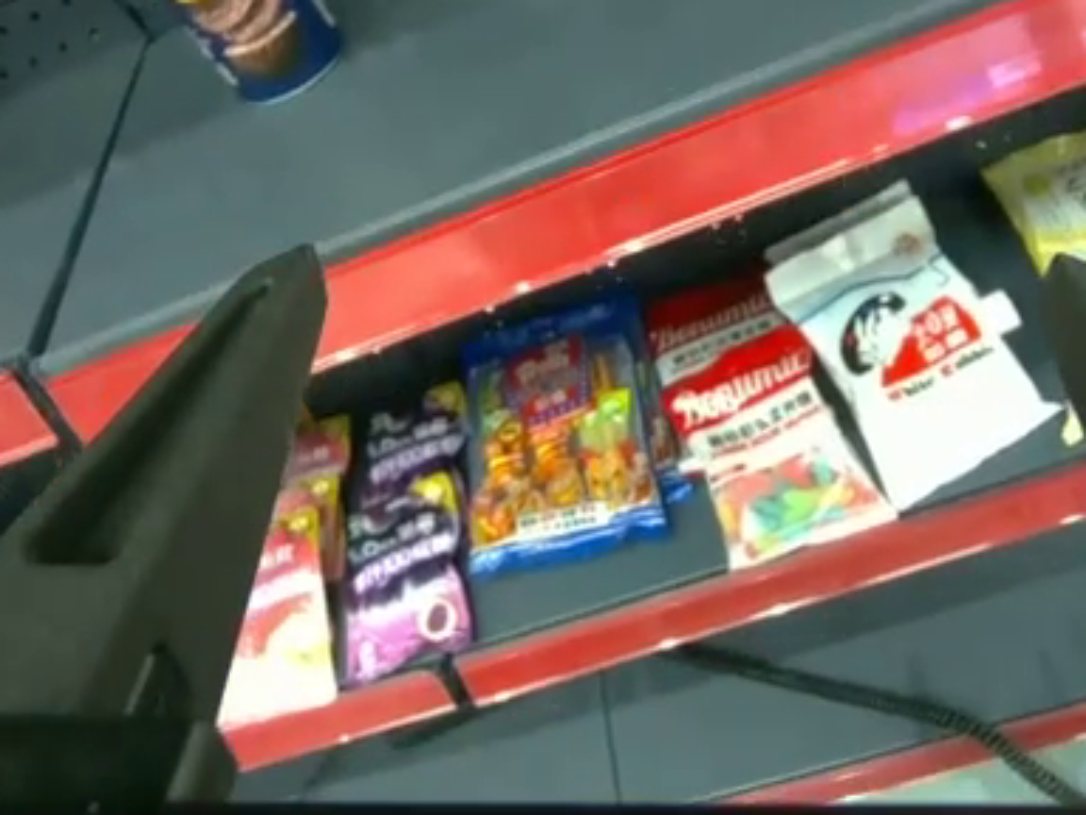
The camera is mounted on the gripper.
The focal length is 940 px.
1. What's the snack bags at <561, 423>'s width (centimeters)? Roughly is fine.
16 cm.
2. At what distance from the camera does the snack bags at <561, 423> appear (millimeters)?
776 mm.
